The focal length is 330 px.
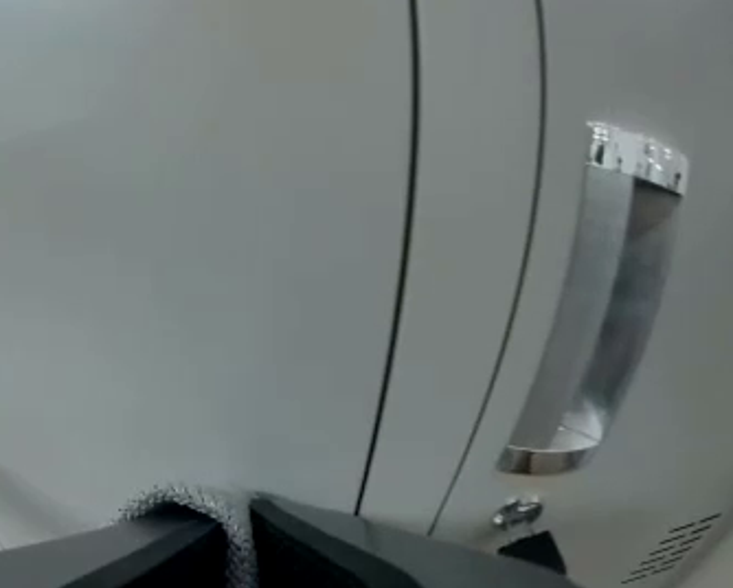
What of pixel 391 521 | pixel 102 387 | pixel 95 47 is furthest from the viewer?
pixel 391 521

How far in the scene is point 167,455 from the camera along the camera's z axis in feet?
0.310

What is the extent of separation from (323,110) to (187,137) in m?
0.032

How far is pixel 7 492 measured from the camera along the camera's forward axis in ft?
0.303

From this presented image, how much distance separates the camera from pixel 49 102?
0.056 m

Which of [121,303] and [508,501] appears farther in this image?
[508,501]

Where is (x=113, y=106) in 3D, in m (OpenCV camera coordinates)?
(-0.058, -0.050, 0.062)

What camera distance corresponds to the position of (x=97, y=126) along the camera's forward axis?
6.2cm

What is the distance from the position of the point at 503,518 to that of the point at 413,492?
0.155 ft

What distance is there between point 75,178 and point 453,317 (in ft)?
0.354

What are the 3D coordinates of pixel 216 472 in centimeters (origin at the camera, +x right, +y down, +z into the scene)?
(-5.1, 6.4, 9.8)

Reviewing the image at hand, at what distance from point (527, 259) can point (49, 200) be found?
0.131 m

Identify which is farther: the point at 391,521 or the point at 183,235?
the point at 391,521

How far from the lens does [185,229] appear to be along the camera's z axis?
7.4 cm

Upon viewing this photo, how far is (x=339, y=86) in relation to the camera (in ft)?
0.232

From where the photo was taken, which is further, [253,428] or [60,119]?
[253,428]

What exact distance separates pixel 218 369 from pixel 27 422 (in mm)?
99

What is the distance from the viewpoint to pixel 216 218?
0.075 metres

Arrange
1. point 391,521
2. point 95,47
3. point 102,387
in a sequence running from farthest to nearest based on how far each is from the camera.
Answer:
point 391,521, point 102,387, point 95,47

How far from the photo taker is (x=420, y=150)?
7.8 centimetres

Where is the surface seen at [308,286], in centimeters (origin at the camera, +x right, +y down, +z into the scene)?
(-1.4, -0.2, 8.3)

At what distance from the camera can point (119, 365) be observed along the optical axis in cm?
8.2

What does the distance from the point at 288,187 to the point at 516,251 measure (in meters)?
0.059
